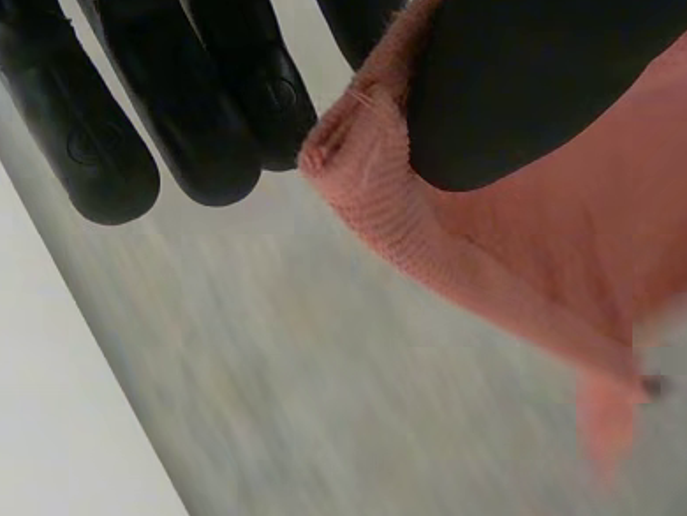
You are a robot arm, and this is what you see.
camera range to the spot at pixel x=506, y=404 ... 23.9 inches
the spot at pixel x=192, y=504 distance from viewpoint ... 24.7 inches
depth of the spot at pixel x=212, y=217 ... 25.5 inches
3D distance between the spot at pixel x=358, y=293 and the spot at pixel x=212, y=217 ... 6.1 inches
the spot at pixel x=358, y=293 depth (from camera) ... 24.7 inches
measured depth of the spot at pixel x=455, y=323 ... 24.2 inches
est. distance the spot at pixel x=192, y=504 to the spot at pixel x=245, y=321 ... 6.7 inches
